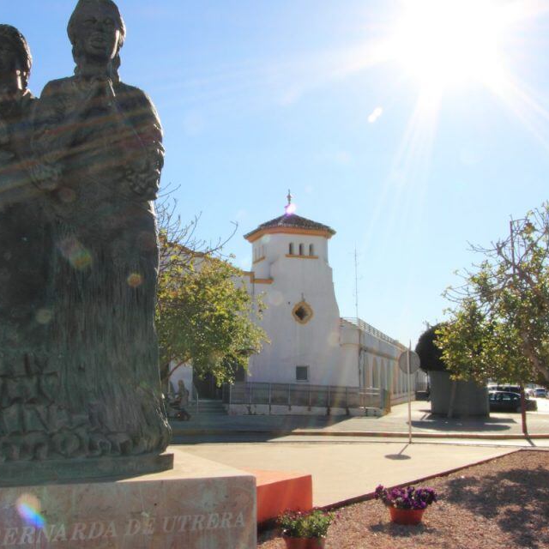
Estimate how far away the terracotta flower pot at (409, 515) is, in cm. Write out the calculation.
Opposite edges: (388, 509), (425, 512)
Physical size: about 36.0 cm
Size in pixels = sqrt((425 - 388)^2 + (512 - 509)^2) = 37 px
Focal length: about 700 px
Distance from the camera = focal length * physical size / size in pixels = 700 * 36.0 / 37 = 681.1 cm
